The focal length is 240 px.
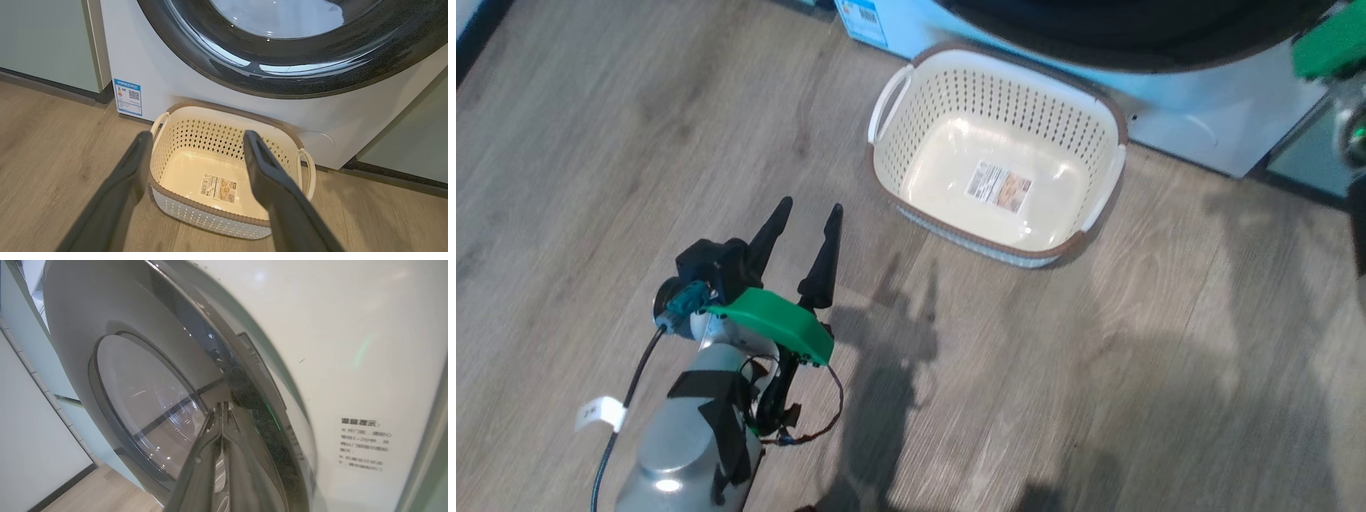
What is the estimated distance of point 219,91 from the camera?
493 mm

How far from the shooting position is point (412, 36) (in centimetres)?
31.9

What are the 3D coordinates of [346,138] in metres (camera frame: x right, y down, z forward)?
(0.264, 0.026, 0.541)

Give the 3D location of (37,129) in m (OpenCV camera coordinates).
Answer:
(-0.490, 0.014, 0.571)

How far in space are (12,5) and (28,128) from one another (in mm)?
316

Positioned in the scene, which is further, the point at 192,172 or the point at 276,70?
the point at 192,172

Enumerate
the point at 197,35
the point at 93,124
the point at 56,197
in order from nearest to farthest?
the point at 197,35 → the point at 56,197 → the point at 93,124

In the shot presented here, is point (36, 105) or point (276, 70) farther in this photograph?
point (36, 105)

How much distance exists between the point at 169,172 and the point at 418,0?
52.4cm

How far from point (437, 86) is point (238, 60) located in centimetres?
33.5

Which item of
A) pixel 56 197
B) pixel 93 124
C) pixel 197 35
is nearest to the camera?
pixel 197 35

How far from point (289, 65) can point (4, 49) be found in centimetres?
65.9

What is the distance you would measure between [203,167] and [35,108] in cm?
50.8

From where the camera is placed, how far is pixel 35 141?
551mm

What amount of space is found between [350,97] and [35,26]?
64.9 centimetres

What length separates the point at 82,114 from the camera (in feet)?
2.06

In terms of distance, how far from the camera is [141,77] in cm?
49.8

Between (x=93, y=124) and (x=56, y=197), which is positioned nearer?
(x=56, y=197)

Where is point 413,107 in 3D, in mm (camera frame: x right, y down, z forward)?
(343, -33, 454)

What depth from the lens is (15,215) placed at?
0.44 m

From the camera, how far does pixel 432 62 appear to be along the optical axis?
0.38 meters

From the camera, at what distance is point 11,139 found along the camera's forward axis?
1.775 feet

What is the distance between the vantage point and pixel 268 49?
0.39 meters
